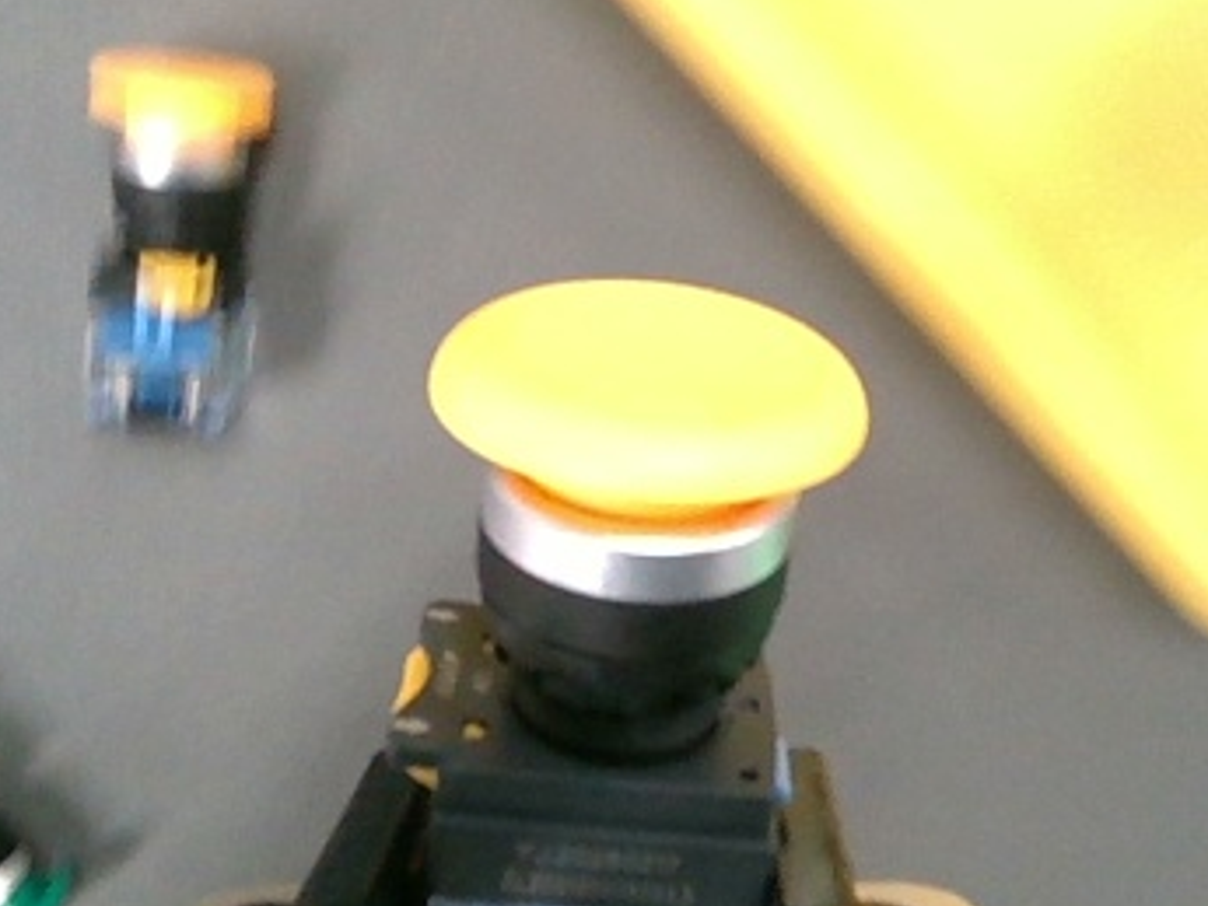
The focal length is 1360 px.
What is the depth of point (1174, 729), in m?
0.386
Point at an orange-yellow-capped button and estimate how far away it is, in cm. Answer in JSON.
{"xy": [176, 92], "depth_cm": 29.2}
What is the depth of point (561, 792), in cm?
12.4
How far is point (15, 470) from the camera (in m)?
0.338
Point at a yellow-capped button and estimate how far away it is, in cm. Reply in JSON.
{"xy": [653, 400], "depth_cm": 11.6}
